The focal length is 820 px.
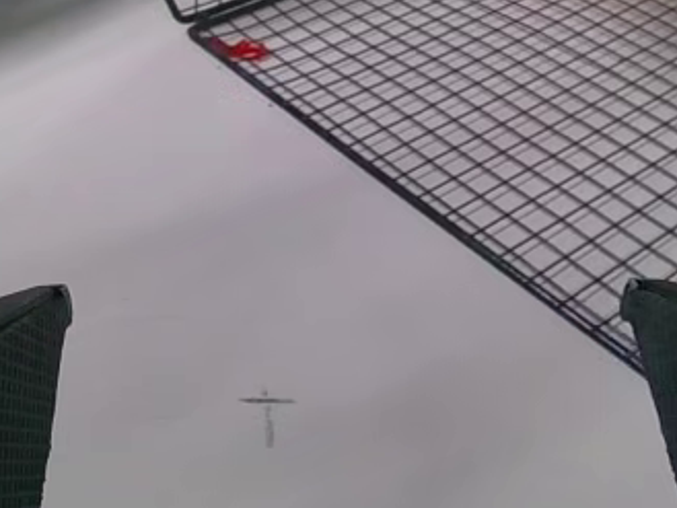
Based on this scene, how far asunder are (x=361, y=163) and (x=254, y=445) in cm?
12.4

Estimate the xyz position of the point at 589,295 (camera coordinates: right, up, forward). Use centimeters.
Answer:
(7.6, -1.2, 25.2)

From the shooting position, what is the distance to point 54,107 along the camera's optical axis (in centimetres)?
32.0

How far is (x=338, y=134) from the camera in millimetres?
309

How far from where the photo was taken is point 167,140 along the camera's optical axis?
305 mm

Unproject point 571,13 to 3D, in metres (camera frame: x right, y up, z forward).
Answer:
(0.106, 0.110, 0.381)

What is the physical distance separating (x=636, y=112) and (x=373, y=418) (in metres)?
0.18

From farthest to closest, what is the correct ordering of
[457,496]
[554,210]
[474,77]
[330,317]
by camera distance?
[474,77] > [554,210] > [330,317] > [457,496]

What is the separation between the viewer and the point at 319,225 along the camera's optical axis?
0.27m

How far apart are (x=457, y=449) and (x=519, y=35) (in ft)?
0.73

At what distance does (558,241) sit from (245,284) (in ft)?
0.34

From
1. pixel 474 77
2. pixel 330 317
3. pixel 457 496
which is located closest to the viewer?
pixel 457 496

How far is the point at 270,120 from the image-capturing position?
12.41 inches

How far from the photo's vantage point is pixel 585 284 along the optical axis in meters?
0.26

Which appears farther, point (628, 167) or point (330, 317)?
point (628, 167)

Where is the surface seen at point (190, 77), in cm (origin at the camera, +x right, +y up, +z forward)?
(-6.2, 7.4, 33.8)

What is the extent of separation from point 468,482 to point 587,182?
134 mm

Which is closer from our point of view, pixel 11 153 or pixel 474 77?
pixel 11 153

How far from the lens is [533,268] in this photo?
0.26 m

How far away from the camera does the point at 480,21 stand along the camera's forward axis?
0.38 meters

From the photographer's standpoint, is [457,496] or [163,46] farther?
[163,46]

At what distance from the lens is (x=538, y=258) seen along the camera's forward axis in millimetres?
263

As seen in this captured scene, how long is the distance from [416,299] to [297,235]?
4.6 cm
